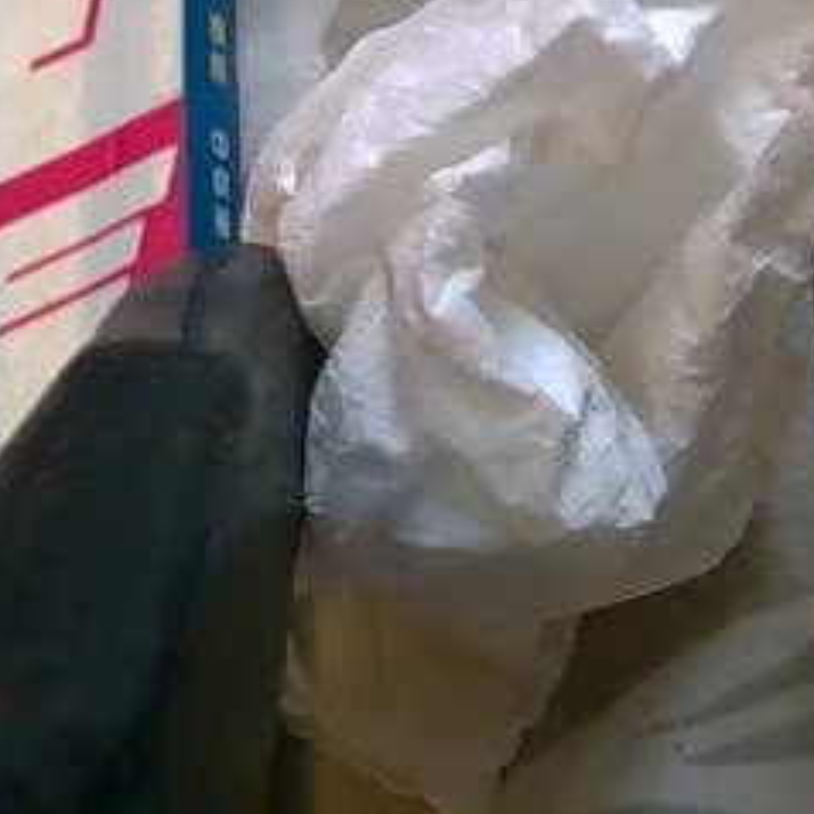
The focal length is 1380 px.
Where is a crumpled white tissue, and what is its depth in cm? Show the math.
Position in the image: (555, 258)
Edge pixels: (288, 264), (792, 403)
Apparent size = √((792 − 288)² + (403 − 264)²) = 523 px
True size ≈ 4.2 cm
Depth = focal length × true size / apparent size = 1380 × 4.2 / 523 = 11.1 cm
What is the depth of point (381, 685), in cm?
10.4
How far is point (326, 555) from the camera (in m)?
0.104
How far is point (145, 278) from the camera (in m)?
0.108
